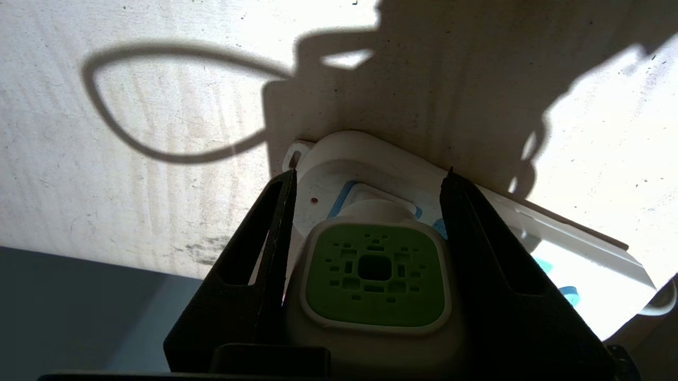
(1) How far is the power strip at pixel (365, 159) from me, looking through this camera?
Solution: ~124 mm
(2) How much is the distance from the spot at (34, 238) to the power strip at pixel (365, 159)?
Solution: ~208 mm
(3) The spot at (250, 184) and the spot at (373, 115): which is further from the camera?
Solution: the spot at (250, 184)
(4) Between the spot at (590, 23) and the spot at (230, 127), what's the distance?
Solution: ~121 mm
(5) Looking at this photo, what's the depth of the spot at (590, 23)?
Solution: ~97 mm
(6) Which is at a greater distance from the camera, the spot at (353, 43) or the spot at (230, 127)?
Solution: the spot at (230, 127)
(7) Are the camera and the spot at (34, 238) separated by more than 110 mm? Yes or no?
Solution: yes
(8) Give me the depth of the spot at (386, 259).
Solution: ~87 mm
